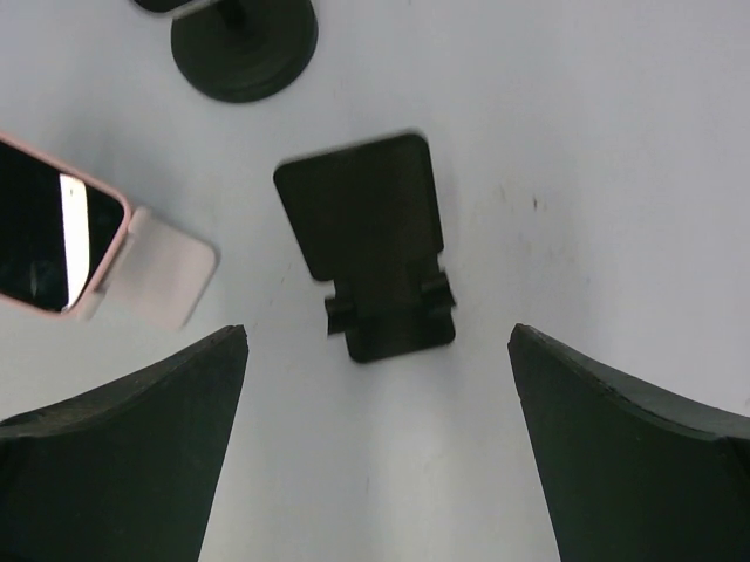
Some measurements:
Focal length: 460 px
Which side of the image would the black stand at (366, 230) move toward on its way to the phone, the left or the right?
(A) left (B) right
(A) left
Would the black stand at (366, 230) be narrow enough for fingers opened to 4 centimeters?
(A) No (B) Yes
(A) No
